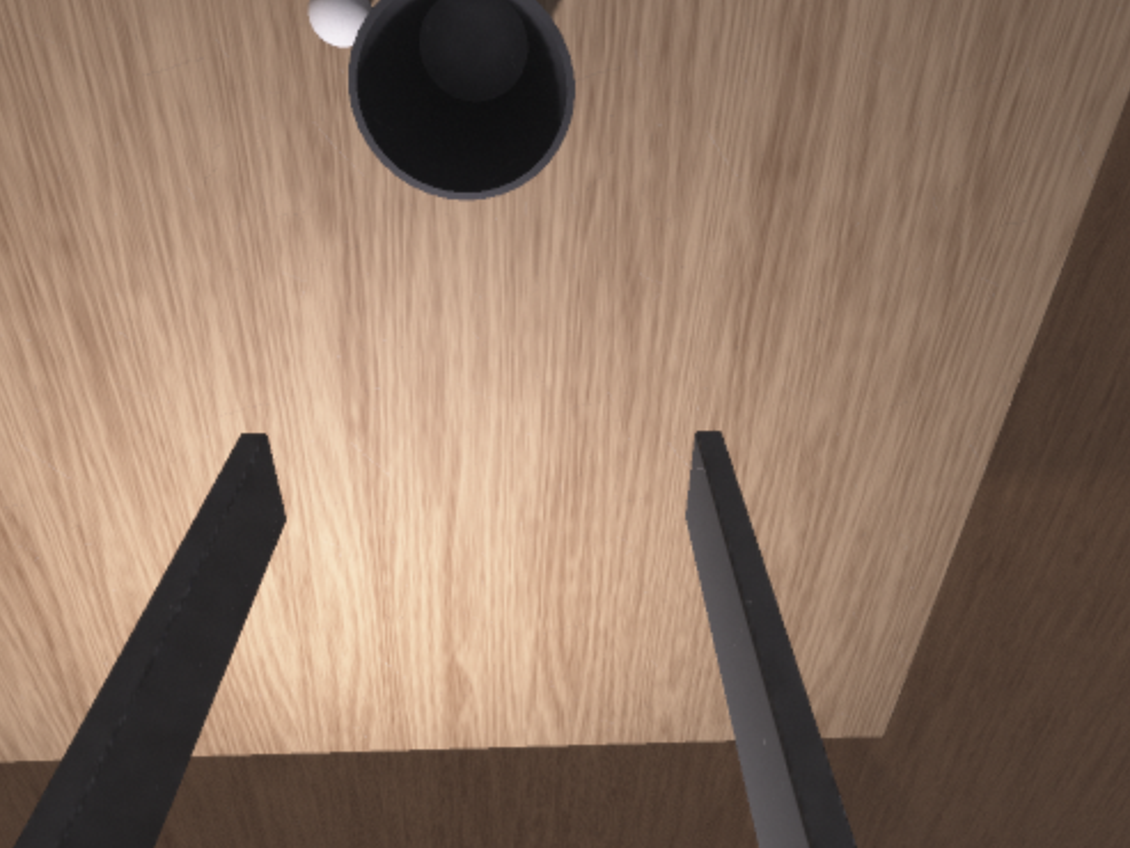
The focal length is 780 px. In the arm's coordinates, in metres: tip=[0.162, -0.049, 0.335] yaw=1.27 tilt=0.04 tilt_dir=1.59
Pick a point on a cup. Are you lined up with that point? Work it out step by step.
Cup: at (461, 83)
Spot straight below the gripper: (501, 96)
Gap right in the image ~ -0.019 m
Gap up in the image ~ 0.006 m
Image right, in the arm's axes = (cos(yaw), sin(yaw)) = (cos(1.27), sin(1.27)) = (0.296, 0.955)
Image up, in the arm's axes = (-sin(yaw), cos(yaw)) = (-0.955, 0.296)
Move = gap right * image right + gap up * image up = -0.019 * (0.296, 0.955) + 0.006 * (-0.955, 0.296) = (-0.011, -0.016) m
New position = tip + move = (0.162, -0.049) + (-0.011, -0.016) = (0.151, -0.065) m
Distance to move = sqrt((-0.011)**2 + (-0.016)**2) = 0.019 m
Lined up (within 0.02 m)? 0.019 < 0.02, so yes
